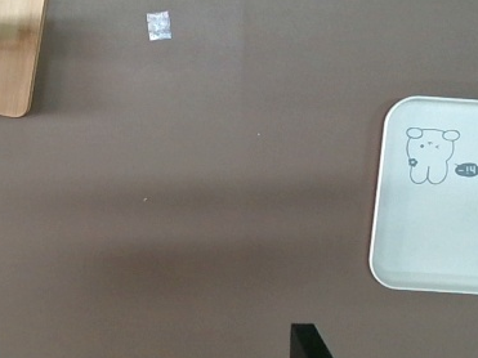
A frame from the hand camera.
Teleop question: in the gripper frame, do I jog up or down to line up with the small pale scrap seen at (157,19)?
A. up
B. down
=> A
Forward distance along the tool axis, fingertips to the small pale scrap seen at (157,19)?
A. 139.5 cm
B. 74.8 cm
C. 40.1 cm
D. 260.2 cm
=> C
